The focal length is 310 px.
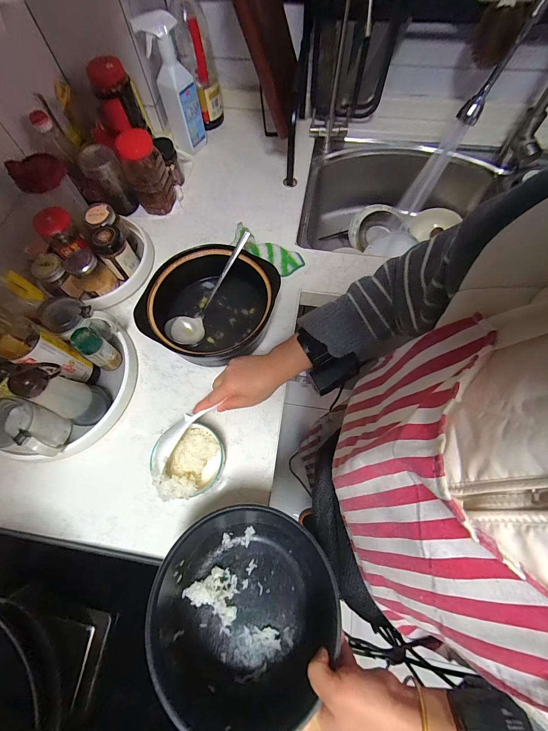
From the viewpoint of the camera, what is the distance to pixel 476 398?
20.5 centimetres

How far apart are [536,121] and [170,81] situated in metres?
0.82

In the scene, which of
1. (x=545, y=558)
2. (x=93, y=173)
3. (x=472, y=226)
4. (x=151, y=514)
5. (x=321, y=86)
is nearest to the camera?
(x=545, y=558)

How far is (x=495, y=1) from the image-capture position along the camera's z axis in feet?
2.01

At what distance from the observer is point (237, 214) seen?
73.6cm

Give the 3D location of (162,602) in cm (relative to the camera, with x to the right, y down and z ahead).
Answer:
(-14.2, 30.3, 39.0)

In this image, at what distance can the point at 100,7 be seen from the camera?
596 mm

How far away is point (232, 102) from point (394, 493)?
105.8 centimetres

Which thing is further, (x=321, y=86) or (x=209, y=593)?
(x=321, y=86)

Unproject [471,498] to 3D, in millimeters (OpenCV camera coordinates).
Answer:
(124, 84, 196)

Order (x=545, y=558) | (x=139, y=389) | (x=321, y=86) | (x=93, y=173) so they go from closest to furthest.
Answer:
(x=545, y=558) → (x=139, y=389) → (x=93, y=173) → (x=321, y=86)

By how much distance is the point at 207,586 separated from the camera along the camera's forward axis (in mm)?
414

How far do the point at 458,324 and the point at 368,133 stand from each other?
2.751 ft

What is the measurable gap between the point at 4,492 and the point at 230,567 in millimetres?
408

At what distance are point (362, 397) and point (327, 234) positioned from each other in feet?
2.56

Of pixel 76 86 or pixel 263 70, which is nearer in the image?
pixel 263 70

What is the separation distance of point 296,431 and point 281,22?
1258mm

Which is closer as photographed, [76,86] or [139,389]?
[139,389]

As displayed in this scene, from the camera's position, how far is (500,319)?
196 millimetres

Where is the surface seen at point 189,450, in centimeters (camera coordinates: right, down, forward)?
(-13.1, 13.0, 47.1)

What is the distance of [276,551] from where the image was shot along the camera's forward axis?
1.478 ft

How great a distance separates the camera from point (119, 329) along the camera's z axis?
620 mm

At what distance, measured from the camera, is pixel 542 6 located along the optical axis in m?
0.48
